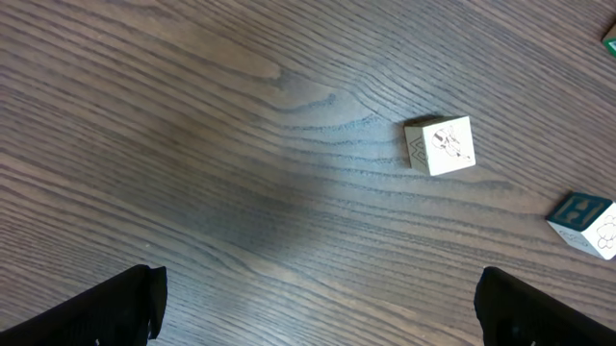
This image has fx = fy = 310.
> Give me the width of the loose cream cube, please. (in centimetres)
3.9 cm
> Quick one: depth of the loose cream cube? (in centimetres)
18.8 cm
